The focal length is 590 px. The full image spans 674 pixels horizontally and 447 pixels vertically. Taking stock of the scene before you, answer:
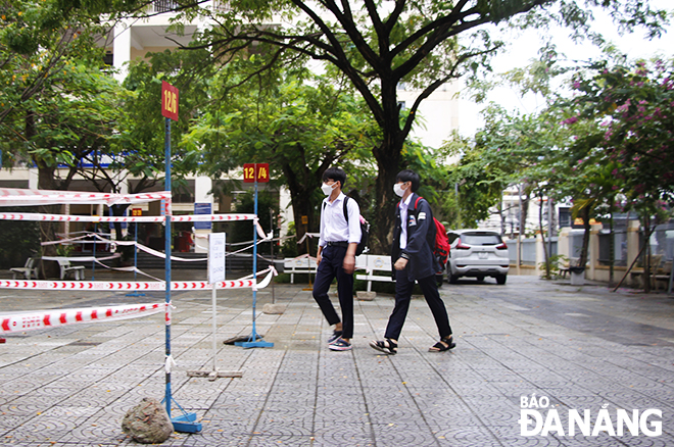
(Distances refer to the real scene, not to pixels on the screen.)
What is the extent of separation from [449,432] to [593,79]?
9.68 meters

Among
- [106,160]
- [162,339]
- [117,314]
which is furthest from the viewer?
[106,160]

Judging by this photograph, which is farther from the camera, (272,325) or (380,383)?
(272,325)

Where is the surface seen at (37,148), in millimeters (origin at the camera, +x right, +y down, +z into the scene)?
(-8830, -2211, 17438)

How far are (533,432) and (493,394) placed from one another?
3.10 feet

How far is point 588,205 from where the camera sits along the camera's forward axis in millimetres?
18422

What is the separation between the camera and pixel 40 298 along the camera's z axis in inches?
514

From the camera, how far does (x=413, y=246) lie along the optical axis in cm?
638

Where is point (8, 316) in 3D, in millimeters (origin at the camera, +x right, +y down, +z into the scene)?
(-1789, 509, 3225)

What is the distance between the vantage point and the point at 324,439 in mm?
3697

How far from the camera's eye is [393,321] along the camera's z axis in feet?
21.3

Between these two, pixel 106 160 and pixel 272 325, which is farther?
pixel 106 160

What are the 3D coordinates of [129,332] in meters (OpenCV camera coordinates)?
(-2.75, 1.44, 7.84)

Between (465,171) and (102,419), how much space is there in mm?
28832

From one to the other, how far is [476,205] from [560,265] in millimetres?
10667

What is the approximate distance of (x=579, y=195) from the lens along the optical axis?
19.8 m

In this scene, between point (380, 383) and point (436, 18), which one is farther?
point (436, 18)

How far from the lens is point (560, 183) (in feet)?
73.8

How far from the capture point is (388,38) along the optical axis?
1312 cm

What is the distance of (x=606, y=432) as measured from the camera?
3871mm

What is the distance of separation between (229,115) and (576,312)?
1038 cm

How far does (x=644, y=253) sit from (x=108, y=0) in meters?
14.9

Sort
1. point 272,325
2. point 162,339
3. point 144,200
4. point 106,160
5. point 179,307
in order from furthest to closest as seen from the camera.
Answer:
1. point 106,160
2. point 179,307
3. point 272,325
4. point 162,339
5. point 144,200
